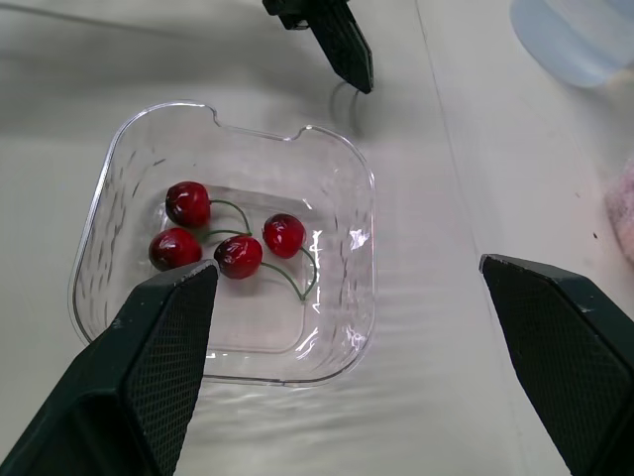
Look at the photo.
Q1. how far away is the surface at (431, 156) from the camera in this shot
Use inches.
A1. 14.4 inches

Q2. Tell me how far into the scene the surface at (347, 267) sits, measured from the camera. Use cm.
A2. 28.7 centimetres

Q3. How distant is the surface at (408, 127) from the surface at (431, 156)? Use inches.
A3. 1.4 inches

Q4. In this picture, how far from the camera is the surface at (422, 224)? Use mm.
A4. 335 millimetres

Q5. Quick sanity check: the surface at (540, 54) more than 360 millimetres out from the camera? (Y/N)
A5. Y

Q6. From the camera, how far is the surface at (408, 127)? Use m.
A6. 0.370 metres

